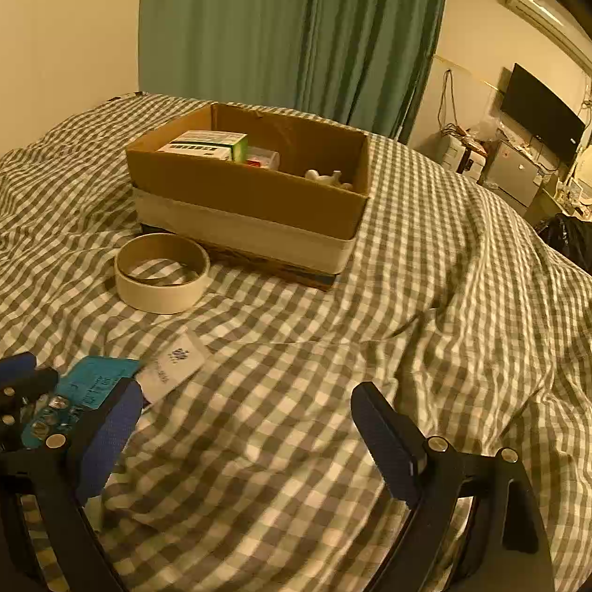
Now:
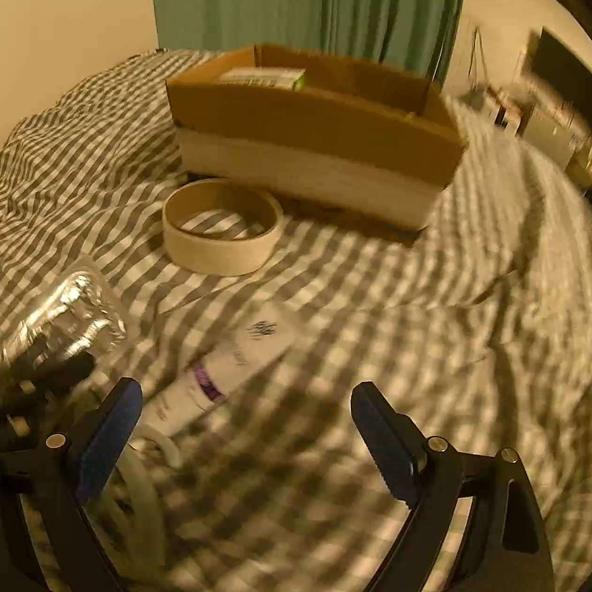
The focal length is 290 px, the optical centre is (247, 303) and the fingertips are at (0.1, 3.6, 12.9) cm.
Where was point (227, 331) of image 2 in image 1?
[154, 356]
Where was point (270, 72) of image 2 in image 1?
[215, 137]
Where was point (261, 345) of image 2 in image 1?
[177, 367]
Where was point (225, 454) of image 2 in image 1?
[148, 448]
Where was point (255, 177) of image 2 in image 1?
[194, 232]
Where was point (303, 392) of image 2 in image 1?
[206, 404]
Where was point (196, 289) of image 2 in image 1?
[138, 323]
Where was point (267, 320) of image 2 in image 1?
[182, 348]
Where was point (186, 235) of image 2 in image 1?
[131, 280]
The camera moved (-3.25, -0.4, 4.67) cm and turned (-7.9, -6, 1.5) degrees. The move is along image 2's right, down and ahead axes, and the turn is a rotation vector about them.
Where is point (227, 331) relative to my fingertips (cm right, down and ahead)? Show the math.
Same point in image 1: (154, 356)
Lens distortion: too large to triangulate
Depth: about 15.6 cm
Right of the camera = (x - centre x) * depth / focal length = (227 - 247) * 15.6 / 290 = -1.1 cm
Down from the camera = (y - centre y) * depth / focal length = (331 - 303) * 15.6 / 290 = 1.5 cm
Offset = (right, down, depth) - fingertips = (-1.1, 1.5, 15.6) - (0.1, 3.6, 12.9) = (-1.2, -2.1, 2.7) cm
Between the fingers? no
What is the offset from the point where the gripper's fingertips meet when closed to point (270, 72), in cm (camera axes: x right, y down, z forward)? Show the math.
Same point in image 1: (215, 137)
Lens distortion: too large to triangulate
Depth: about 20.2 cm
Right of the camera: about 2.1 cm
Down from the camera: about -21.1 cm
Offset = (right, down, depth) - fingertips = (2.1, -21.1, 20.2) - (0.1, 3.6, 12.9) = (2.0, -24.7, 7.3) cm
Between the fingers? no
